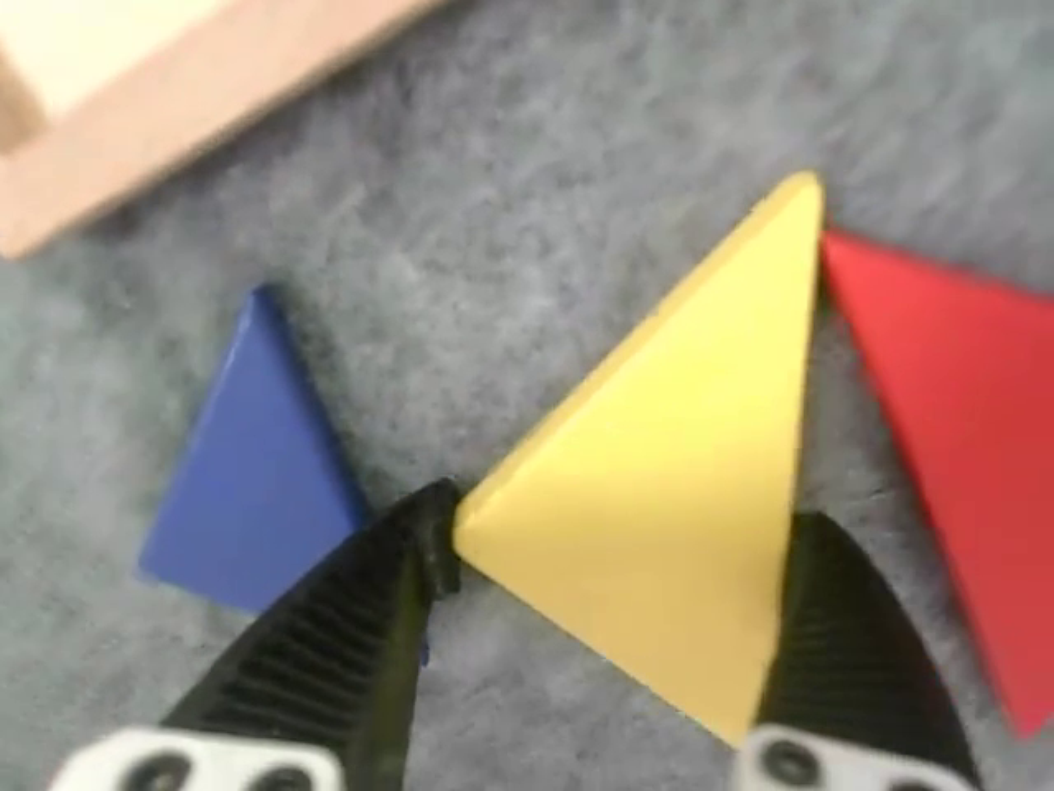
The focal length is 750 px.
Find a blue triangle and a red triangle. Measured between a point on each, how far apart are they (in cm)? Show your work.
Blue triangle: pixel (249, 478), depth ~ 11.4 cm
Red triangle: pixel (964, 412), depth ~ 10.5 cm
Difference across the image ~ 10.4 cm
Depth difference = 11.4 - 10.5 = 0.9 cm
Total distance = sqrt(difference across the image**2 + depth difference**2) = sqrt(10.4**2 + 0.9**2) = 10.4 cm
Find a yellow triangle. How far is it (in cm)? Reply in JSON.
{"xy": [676, 513], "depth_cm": 11.3}
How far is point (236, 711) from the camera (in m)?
0.08
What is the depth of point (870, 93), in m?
0.10
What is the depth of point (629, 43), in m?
0.09
